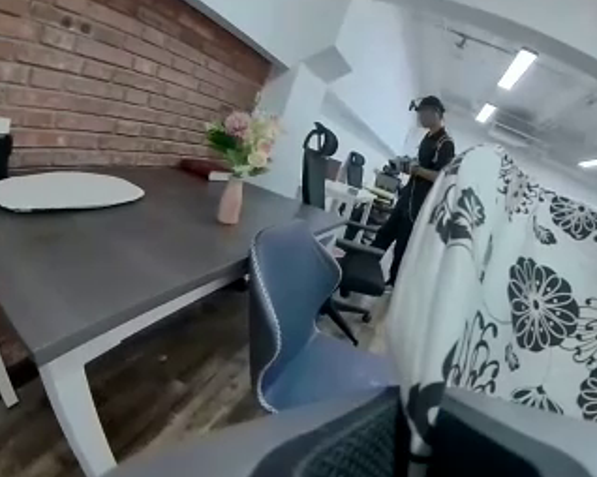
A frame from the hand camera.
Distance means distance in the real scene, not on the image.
Going straight from the point at column 534, row 228 to the point at column 543, row 17 covers 2.0 m.
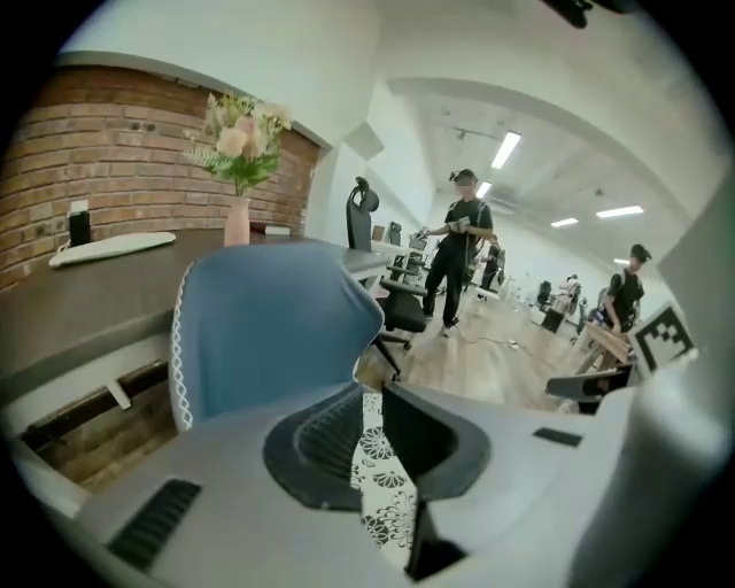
Going straight from the point at column 338, row 153 to the point at column 362, row 366 covers 1.6 m.
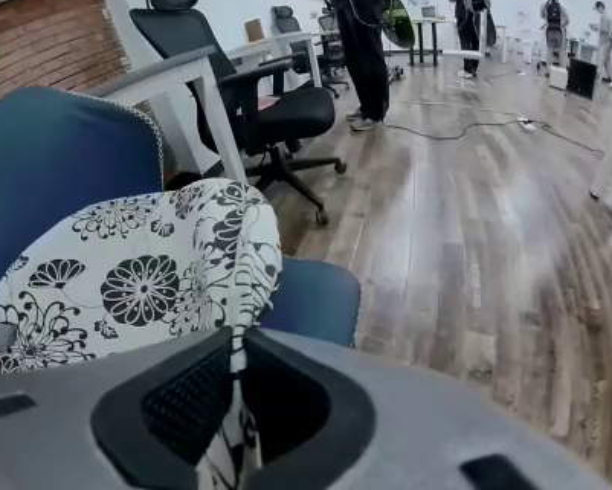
Going straight from the point at column 394, row 136 to the point at column 312, row 211 covers 1.0 m.
